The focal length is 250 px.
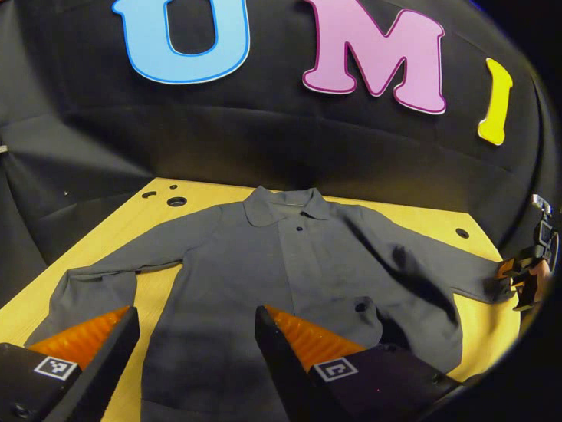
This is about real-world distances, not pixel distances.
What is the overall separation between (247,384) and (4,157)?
0.842 metres

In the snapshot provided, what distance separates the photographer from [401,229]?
0.538 meters

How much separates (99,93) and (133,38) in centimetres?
20.7

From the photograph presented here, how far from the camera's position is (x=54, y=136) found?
46.1 cm

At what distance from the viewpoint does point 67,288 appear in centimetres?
26.9

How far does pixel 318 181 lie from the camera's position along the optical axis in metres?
0.643

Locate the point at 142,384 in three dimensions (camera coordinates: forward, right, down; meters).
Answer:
(0.188, -0.135, 0.241)

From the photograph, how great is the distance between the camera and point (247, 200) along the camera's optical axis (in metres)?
0.609

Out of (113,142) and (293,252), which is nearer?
(293,252)

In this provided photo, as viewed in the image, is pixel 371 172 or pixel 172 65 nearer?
pixel 172 65

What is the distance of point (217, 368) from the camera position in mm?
235

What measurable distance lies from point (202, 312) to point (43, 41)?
915 mm

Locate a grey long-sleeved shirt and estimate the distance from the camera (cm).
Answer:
(276, 281), 38.9 cm

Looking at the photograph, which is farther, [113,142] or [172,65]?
[113,142]

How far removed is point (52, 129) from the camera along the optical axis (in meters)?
0.453

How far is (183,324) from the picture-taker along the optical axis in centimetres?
28.4

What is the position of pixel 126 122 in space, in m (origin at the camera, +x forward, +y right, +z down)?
(0.519, -0.393, -0.275)

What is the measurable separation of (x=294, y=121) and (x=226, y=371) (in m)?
0.542
